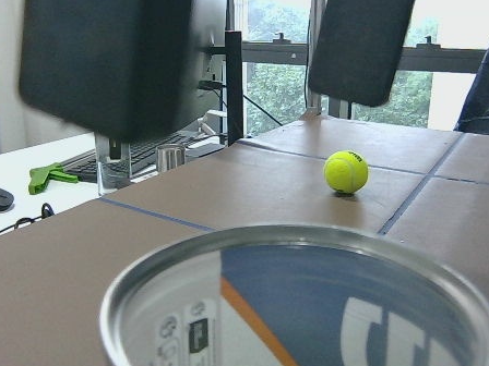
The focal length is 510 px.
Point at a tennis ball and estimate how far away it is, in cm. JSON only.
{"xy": [346, 171], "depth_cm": 76.1}
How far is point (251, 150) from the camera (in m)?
1.044
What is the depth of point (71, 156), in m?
1.349
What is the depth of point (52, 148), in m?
1.439
